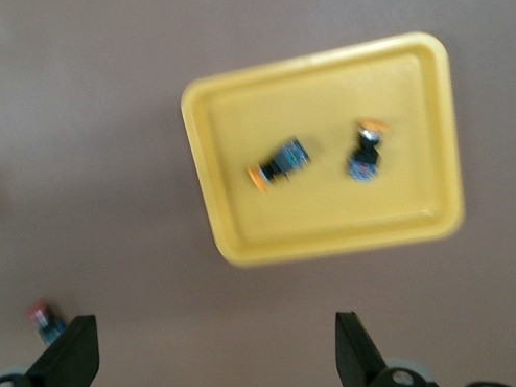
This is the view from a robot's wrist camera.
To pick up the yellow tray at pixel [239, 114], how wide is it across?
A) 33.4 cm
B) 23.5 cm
A
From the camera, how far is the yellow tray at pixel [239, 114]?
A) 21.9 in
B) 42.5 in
A
